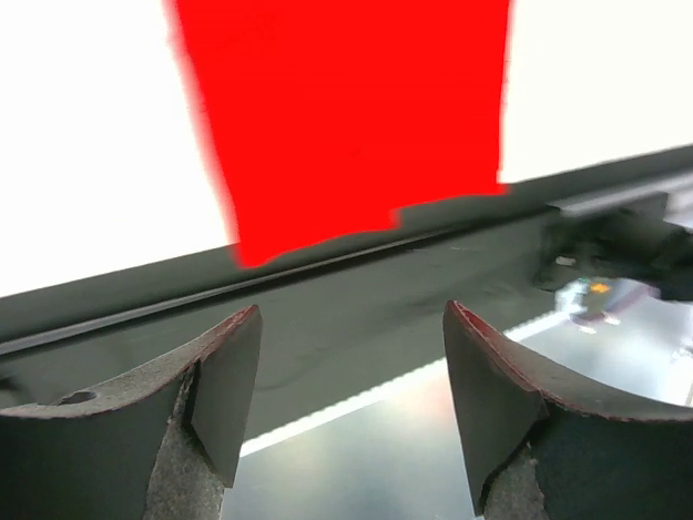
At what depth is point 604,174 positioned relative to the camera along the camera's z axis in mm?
424

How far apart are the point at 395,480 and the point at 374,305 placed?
20.6 centimetres

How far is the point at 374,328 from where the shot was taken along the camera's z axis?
339mm

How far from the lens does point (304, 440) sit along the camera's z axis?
0.347 metres

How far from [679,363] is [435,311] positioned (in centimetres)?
55.7

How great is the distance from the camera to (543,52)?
1.086 feet

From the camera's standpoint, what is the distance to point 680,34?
1.315 feet

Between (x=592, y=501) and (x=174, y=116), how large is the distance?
236 millimetres

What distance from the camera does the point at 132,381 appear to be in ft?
0.278

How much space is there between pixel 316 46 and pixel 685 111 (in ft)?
1.404

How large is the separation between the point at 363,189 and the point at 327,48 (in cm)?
8.8

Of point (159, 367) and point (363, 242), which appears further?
point (363, 242)

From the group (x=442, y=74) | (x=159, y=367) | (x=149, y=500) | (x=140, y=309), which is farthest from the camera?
(x=442, y=74)

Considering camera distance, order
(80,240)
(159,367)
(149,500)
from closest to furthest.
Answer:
(149,500) < (159,367) < (80,240)

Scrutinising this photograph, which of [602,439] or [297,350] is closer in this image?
[602,439]

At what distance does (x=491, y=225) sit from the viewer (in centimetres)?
37.0

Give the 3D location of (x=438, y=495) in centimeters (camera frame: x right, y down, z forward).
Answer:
(10.1, 25.8, 46.9)

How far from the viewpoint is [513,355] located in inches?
3.83

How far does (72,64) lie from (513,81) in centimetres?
28.7

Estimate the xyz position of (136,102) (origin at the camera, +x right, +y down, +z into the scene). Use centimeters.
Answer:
(-10.5, -7.9, 21.8)

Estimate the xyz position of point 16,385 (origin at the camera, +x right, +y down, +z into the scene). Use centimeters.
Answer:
(-17.8, 6.8, 23.4)

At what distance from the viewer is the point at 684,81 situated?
43.0 cm
